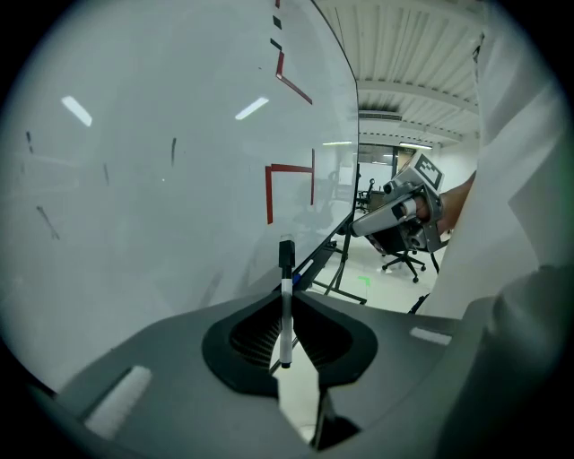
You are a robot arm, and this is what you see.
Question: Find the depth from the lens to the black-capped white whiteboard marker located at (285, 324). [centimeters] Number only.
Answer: 10.0

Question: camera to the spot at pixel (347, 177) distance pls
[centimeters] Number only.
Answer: 57.1

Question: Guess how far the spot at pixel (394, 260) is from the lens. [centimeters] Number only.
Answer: 160.7

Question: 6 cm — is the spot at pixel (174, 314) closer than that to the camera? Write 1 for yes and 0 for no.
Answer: 0

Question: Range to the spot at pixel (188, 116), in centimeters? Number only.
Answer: 7.8

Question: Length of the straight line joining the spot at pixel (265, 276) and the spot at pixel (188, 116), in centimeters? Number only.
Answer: 22.7

